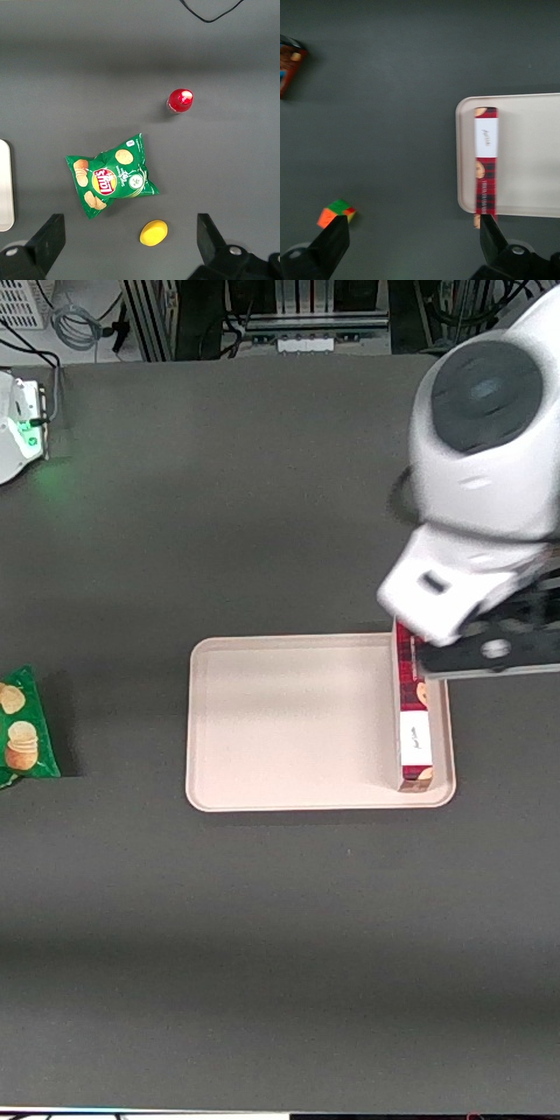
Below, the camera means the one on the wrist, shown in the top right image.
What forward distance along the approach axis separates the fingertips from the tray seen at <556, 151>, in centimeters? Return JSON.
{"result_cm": 29}
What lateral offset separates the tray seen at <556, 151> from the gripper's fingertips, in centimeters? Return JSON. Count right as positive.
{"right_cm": 27}
